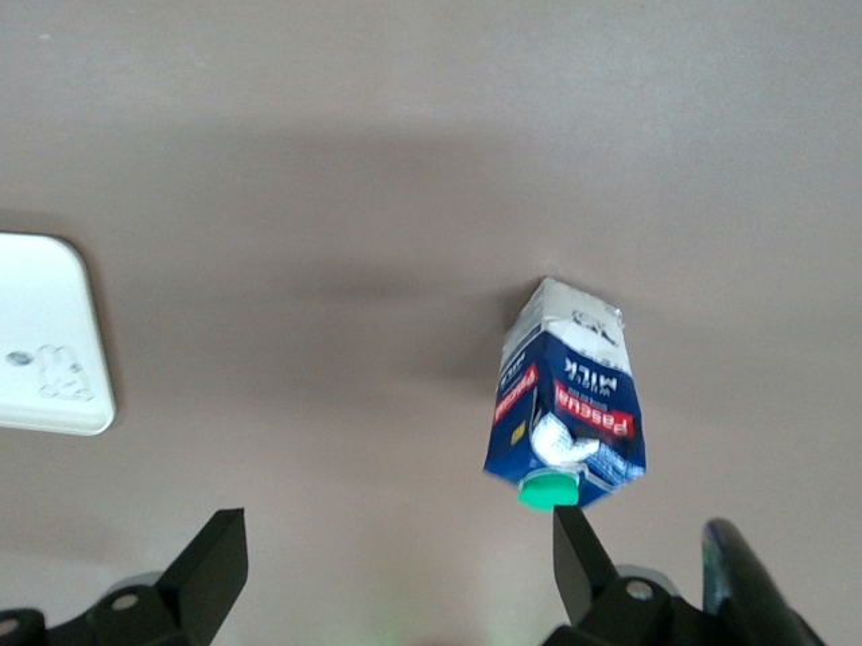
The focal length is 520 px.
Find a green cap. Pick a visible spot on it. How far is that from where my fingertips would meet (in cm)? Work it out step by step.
Where the fingertips would meet: pixel (399, 514), depth ~ 16.4 cm
Green cap: pixel (543, 491), depth ~ 28.9 cm
Ahead = object depth - fingertip depth = 28.9 - 16.4 = 12.5 cm
Right of the fingertips ~ 7.2 cm
Down from the fingertips ~ 3.3 cm
Straight-line distance = sqrt(ahead**2 + right**2 + down**2) = sqrt(12.5**2 + 7.2**2 + 3.3**2) = 14.8 cm
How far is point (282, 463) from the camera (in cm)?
56.2
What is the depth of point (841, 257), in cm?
41.4
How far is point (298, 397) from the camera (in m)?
0.53
